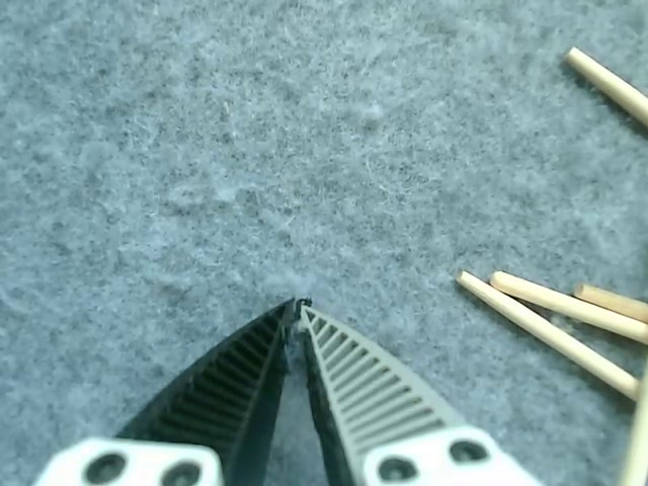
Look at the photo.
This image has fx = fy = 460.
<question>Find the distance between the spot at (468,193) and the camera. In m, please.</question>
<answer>The distance between the lens and the spot at (468,193) is 0.139 meters.</answer>
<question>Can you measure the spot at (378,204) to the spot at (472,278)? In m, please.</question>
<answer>Between the spot at (378,204) and the spot at (472,278), the distance is 0.035 meters.</answer>
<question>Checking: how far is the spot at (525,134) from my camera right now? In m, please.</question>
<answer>The camera is separated from the spot at (525,134) by 0.140 meters.</answer>
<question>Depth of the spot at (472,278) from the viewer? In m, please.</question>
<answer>The camera depth at the spot at (472,278) is 0.134 meters.</answer>
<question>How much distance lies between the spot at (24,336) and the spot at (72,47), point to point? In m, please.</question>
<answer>Measured point to point, the spot at (24,336) and the spot at (72,47) are 0.088 meters apart.</answer>
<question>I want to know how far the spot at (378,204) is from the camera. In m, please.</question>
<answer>The camera depth at the spot at (378,204) is 0.138 meters.</answer>
